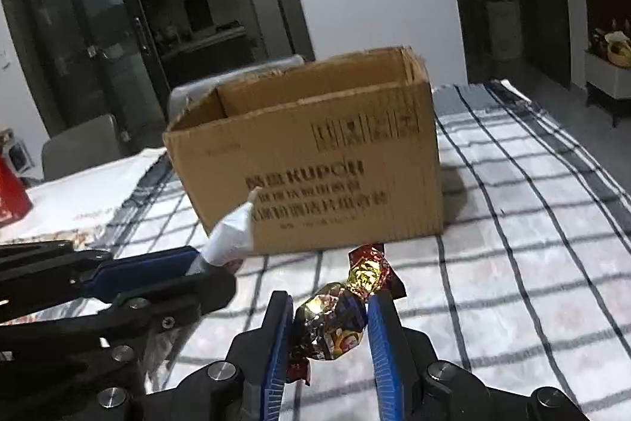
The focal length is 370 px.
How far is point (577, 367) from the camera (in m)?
0.193
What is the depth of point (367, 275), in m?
0.130
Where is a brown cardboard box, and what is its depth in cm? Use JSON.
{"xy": [339, 141], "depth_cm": 29.1}
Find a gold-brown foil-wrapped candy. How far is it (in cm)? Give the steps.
Position in the image: (329, 325)
Opposite edges: (315, 293), (361, 338)
Apparent size = sqrt((361 - 315)^2 + (338 - 293)^2) = 64 px
True size: about 2.2 cm
Depth = focal length * true size / apparent size = 370 * 2.2 / 64 = 12.7 cm
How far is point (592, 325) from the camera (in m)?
0.214
